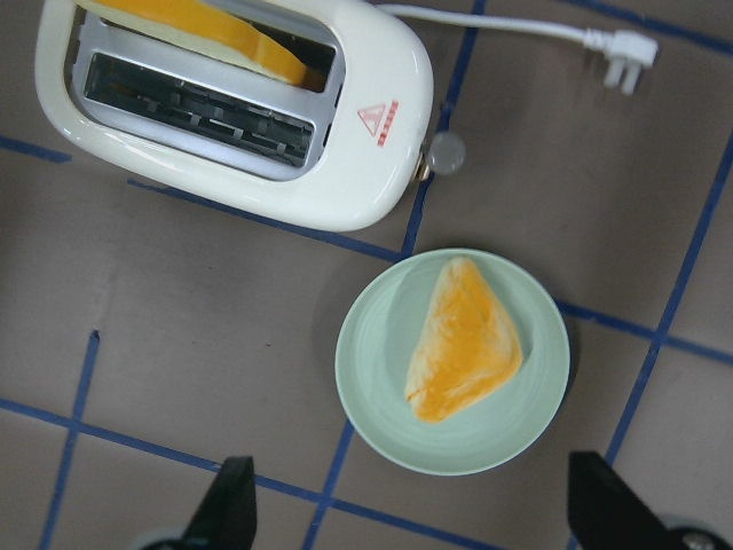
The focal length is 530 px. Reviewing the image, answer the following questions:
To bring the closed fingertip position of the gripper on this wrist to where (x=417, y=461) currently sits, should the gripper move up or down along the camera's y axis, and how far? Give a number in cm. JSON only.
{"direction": "down", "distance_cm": 11.1}

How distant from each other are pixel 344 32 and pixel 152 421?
1.279 ft

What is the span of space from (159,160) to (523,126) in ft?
0.96

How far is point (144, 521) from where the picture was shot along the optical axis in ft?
1.67

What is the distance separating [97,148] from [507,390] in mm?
373

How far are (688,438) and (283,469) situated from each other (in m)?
0.38

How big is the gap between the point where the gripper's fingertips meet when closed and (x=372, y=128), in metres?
0.19

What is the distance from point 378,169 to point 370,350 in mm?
217

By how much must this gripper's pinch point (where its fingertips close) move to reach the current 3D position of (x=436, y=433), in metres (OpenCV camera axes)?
(0.047, 0.088, 0.324)

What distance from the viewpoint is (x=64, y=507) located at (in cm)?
51.0

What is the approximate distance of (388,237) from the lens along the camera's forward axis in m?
0.46

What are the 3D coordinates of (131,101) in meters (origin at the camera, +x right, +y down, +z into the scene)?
(-0.142, -0.099, 0.309)

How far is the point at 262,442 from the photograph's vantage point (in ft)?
1.62

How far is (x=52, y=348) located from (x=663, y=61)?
590 mm

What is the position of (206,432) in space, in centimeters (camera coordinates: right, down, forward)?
(-15.6, 15.1, 49.5)

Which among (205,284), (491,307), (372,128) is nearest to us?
(372,128)

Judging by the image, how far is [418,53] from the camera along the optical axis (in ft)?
0.95

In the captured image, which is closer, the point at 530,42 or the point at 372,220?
the point at 372,220

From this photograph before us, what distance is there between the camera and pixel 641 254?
1.504 ft

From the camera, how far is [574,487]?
14.2 cm

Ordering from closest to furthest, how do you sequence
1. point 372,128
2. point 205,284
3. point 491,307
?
point 372,128 < point 491,307 < point 205,284

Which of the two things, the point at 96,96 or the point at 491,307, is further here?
the point at 491,307

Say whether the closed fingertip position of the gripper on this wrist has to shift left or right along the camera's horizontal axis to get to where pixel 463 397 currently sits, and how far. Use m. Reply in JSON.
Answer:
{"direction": "right", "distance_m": 0.065}

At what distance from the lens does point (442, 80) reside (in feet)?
1.44

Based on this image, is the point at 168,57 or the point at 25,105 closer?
the point at 168,57

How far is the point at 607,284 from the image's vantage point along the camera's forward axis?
1.520ft

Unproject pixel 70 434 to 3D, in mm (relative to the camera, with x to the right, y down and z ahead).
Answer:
(-287, 155, 499)
